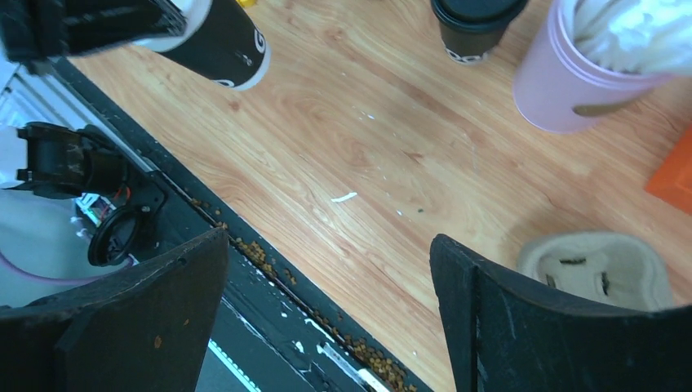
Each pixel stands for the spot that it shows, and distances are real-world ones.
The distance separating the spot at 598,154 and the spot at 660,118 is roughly 7 cm.
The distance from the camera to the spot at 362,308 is 43 cm.
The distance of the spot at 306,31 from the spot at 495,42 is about 25 cm.
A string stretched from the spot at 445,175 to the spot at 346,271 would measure 17 cm.
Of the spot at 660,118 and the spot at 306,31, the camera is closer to the spot at 660,118.
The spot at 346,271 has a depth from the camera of 44 cm.
